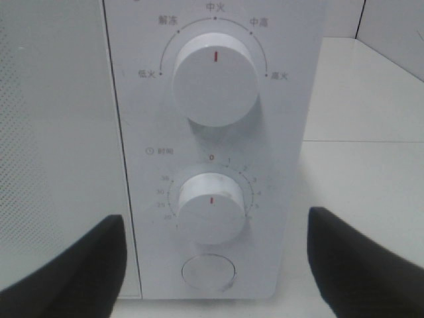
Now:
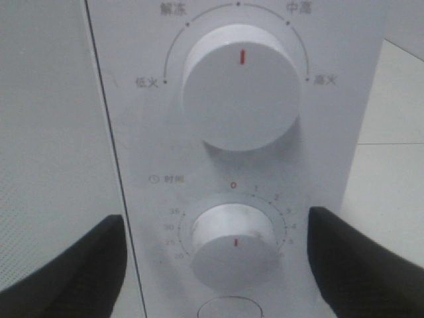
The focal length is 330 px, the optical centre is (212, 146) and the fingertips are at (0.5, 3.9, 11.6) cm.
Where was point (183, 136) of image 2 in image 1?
[173, 117]
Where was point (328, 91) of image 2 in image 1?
[282, 84]
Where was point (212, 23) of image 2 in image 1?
[196, 31]
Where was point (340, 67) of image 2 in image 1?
[290, 66]
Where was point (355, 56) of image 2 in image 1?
[301, 59]
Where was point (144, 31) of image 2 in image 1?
[146, 35]
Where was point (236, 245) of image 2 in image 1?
[211, 203]
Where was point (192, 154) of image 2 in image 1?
[180, 131]
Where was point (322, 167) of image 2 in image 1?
[280, 144]
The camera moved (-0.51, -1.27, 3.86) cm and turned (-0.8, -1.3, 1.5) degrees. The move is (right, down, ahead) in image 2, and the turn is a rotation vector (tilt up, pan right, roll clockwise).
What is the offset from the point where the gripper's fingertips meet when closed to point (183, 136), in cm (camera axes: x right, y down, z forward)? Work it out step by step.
In image 1: (173, 117)
Lens distortion: small
With the camera's turn undone = (173, 117) rotated by (0.8, 1.3, -1.5) degrees = (180, 113)
Disparity in y = 113 - 136 = -23 px
Pixels from centre = 113 - 146 = -33 px
Depth = (focal length × move down - pixels from centre × move ahead) / disparity = (330 × (-1.27) - (-33) × 3.86) / (-23) = (-419.1 - (-127.38)) / (-23) = -291.72 / (-23) = 12.7 cm
Right of the camera = (x - centre x) × depth / focal length = (183 - 212) × 12.7 / 330 = -1.1 cm
Down from the camera = (y - centre y) × depth / focal length = (136 - 146) × 12.7 / 330 = -0.4 cm
Offset = (right, down, depth) - fingertips = (-1.1, -0.4, 12.7) - (0.5, 3.9, 11.6) = (-1.6, -4.3, 1.1) cm
Between the fingers? no
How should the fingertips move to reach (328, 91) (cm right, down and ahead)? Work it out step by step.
In image 1: (282, 84)
Lens distortion: small
With the camera's turn undone = (282, 84) rotated by (0.8, 1.3, -1.5) degrees = (288, 77)
Disparity in x = 288 - 328 = -40 px
Pixels from centre = 288 - 212 = 76 px
Depth = (focal length × move right - pixels from centre × move ahead) / disparity = (330 × (-0.51) - 76 × 3.86) / (-40) = (-168.3 - 293.36) / (-40) = -461.66 / (-40) = 11.5 cm
Right of the camera = (x - centre x) × depth / focal length = (328 - 212) × 11.5 / 330 = 4.0 cm
Down from the camera = (y - centre y) × depth / focal length = (91 - 146) × 11.5 / 330 = -1.9 cm
Offset = (right, down, depth) - fingertips = (4.0, -1.9, 11.5) - (0.5, 3.9, 11.6) = (3.5, -5.8, -0.1) cm
Between the fingers? no
